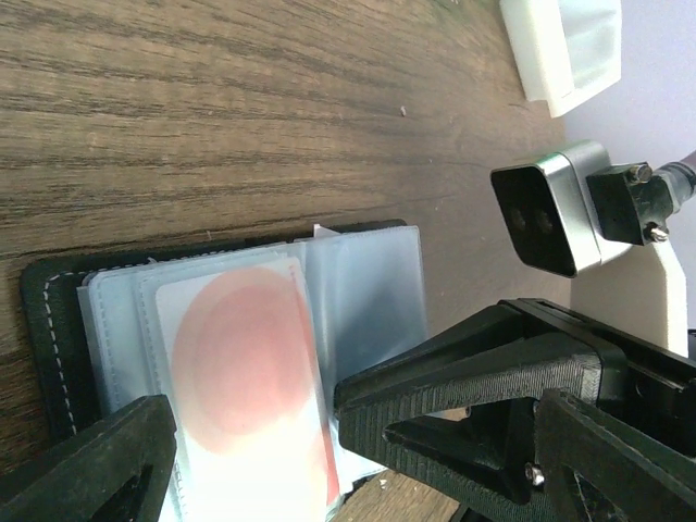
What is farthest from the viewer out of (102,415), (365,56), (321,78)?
(365,56)

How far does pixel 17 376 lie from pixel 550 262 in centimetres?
15.7

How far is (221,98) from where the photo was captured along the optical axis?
0.13 meters

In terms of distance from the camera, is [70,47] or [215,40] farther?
[215,40]

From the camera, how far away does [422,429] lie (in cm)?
15.5

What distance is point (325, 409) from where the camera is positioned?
0.15m

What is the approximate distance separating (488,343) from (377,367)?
0.04 metres

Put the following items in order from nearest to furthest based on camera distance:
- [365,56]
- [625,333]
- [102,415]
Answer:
[102,415]
[625,333]
[365,56]

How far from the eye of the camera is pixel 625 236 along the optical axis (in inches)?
5.03

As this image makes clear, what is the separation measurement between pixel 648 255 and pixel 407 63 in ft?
0.52

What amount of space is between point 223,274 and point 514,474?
11.4 cm

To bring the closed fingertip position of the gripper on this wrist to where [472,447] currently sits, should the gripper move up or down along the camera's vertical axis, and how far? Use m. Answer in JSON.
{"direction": "down", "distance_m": 0.033}

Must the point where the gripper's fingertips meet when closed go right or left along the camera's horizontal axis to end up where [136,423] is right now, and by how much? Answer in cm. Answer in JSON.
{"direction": "left", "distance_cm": 4.2}

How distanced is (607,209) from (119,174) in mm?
140

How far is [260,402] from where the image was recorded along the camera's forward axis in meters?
0.12

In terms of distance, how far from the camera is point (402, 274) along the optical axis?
186mm

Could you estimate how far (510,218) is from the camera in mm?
167

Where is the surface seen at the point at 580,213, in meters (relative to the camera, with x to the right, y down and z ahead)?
(0.073, -0.016, 0.135)

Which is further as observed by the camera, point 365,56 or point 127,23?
point 365,56

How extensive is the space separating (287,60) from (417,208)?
4.06 inches

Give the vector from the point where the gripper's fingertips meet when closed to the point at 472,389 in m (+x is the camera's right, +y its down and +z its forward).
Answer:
(0.037, 0.004, 0.037)

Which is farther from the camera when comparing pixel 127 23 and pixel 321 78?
pixel 321 78

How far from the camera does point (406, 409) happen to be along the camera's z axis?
0.14 metres

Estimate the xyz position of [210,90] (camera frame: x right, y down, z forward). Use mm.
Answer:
(-44, -54, 131)

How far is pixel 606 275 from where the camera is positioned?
0.509 feet

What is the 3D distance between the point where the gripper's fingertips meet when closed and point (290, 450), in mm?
49

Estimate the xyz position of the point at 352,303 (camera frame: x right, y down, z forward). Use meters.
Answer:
(0.000, 0.015, 0.161)
